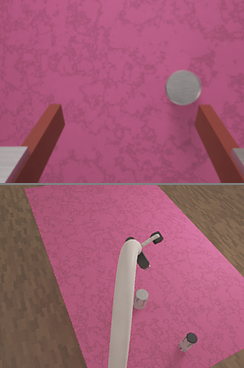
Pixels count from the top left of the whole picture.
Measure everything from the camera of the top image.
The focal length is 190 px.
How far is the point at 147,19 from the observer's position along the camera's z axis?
53.4 centimetres

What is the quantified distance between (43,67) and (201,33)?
493 mm

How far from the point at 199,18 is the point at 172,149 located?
0.353m

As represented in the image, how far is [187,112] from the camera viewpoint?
1.611ft

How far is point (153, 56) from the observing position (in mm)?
524

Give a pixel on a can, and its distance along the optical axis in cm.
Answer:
(183, 87), 39.2 cm

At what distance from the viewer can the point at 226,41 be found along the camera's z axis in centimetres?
46.9

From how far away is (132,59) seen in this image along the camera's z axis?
0.543 m

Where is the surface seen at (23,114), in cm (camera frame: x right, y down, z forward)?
(-33.3, 7.7, 65.3)

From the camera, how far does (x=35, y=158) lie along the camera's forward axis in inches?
3.99

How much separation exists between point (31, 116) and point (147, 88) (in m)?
0.397

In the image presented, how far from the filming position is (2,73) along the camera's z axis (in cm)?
68.8

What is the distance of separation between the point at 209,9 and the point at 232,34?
8.7cm

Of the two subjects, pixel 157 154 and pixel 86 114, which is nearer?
pixel 157 154

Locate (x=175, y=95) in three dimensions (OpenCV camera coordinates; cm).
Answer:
(11.2, 0.8, 39.7)

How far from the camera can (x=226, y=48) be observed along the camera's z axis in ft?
1.537
